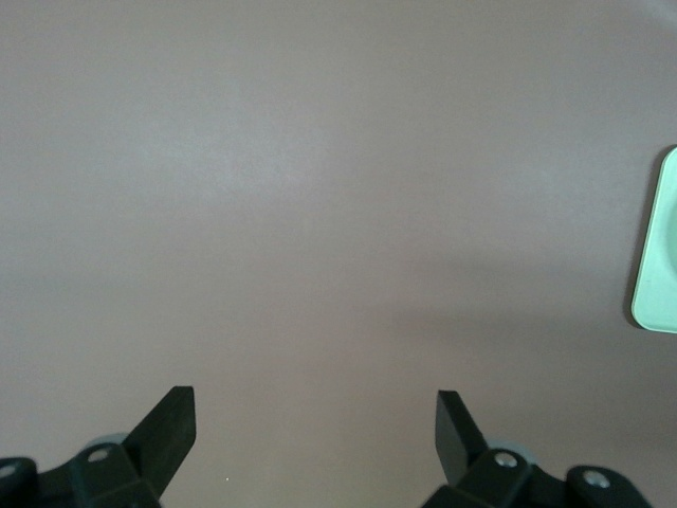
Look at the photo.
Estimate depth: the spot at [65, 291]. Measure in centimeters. 63.0 centimeters
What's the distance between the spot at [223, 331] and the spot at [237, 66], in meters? 0.388 meters
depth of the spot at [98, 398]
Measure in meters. 0.649 meters
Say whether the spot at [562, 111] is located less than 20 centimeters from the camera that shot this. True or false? false
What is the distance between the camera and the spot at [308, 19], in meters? 0.564 meters
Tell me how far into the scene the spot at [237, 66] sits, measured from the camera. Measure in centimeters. 57.6 centimeters
